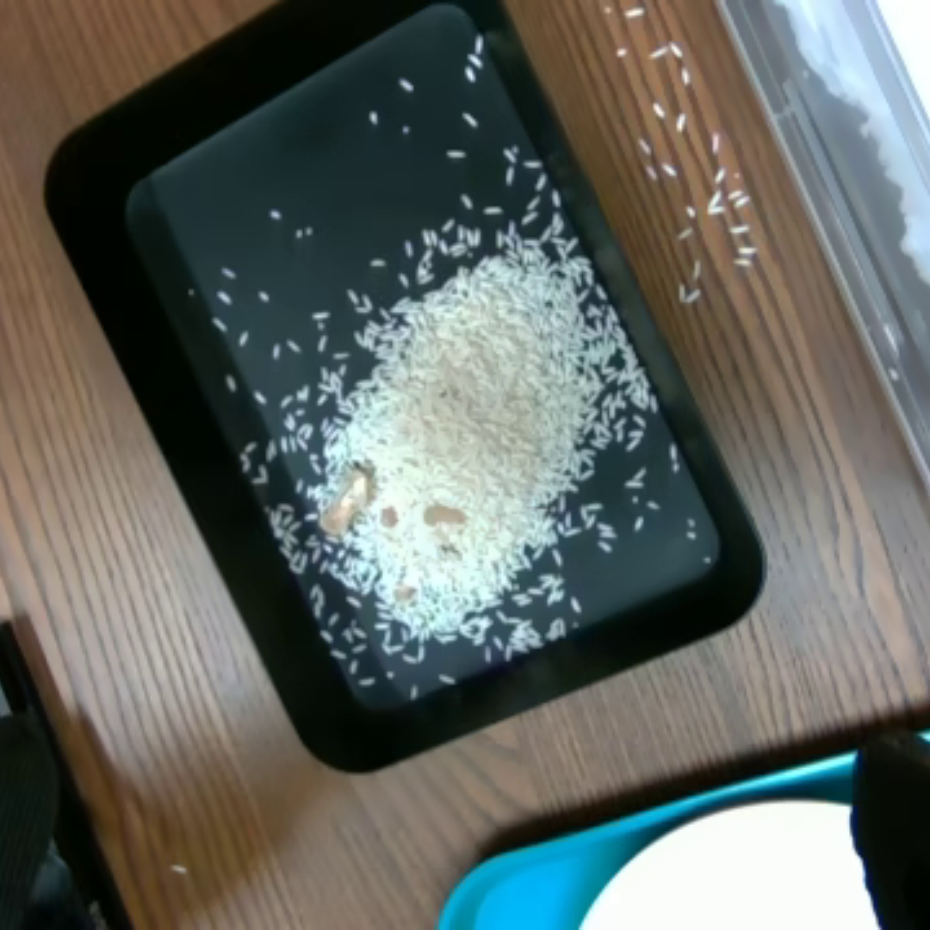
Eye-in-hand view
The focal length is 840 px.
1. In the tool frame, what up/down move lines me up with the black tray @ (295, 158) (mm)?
Up: 36mm.
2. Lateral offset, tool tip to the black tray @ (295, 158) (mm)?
Left: 67mm.
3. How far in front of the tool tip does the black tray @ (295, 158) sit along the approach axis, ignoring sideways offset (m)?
0.292m.
